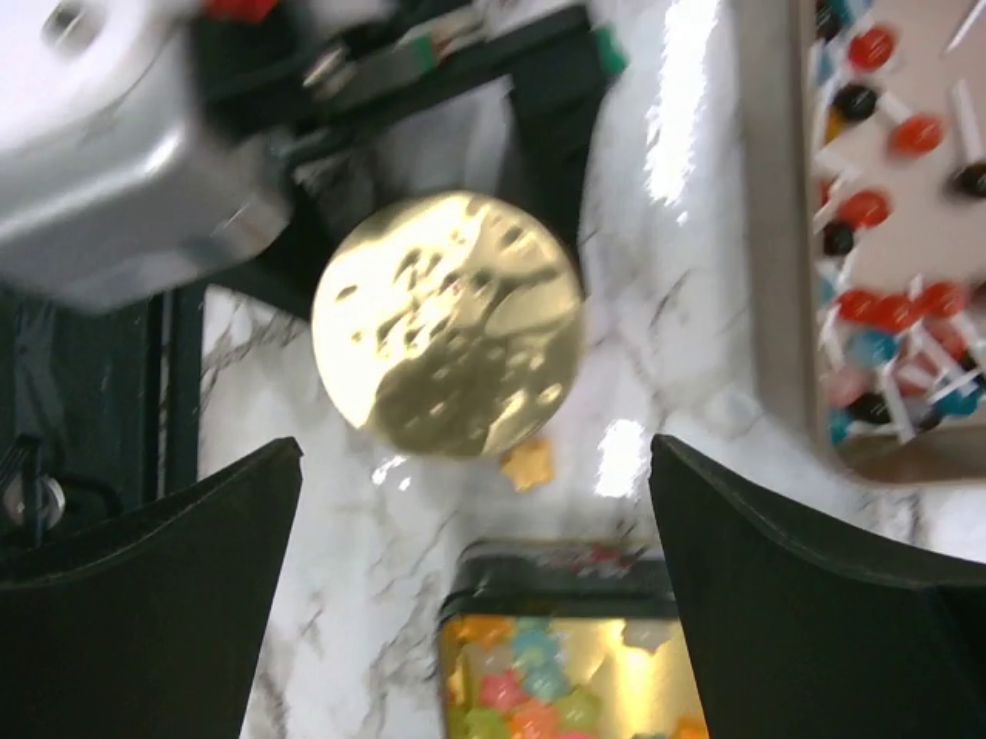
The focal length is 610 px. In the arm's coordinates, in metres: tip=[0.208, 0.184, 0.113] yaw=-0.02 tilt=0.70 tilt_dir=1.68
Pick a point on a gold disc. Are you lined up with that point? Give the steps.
Gold disc: at (447, 316)
Spot straight below the gripper: (489, 417)
Offset right in the image ≈ -0.013 m
Offset up in the image ≈ 0.031 m
Image right, in the arm's axes = (cos(yaw), sin(yaw)) = (cos(-0.02), sin(-0.02)) = (1.000, -0.020)
Image up, in the arm's axes = (-sin(yaw), cos(yaw)) = (0.020, 1.000)
Move = offset right × image right + offset up × image up = -0.013 × (1.000, -0.020) + 0.031 × (0.020, 1.000) = (-0.012, 0.031) m
Goal = tip + move = (0.208, 0.184) + (-0.012, 0.031) = (0.196, 0.215) m
Length of the move = √((-0.012)² + 0.031²) = 0.033 m
Lined up (within 0.02 m)? 0.033 ≥ 0.02, so no
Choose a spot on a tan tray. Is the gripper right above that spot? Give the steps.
Tan tray: at (775, 30)
Spot straight below the gripper: (489, 417)
Offset right in the image ≈ 0.084 m
Offset up in the image ≈ 0.115 m
Image right, in the arm's axes = (cos(yaw), sin(yaw)) = (cos(-0.02), sin(-0.02)) = (1.000, -0.020)
Image up, in the arm's axes = (-sin(yaw), cos(yaw)) = (0.020, 1.000)
Move = offset right × image right + offset up × image up = 0.084 × (1.000, -0.020) + 0.115 × (0.020, 1.000) = (0.086, 0.113) m
Goal = tip + move = (0.208, 0.184) + (0.086, 0.113) = (0.294, 0.297) m
Length of the move = √(0.086² + 0.113²) = 0.142 m
Lined up (within 0.02 m)? 0.142 ≥ 0.02, so no
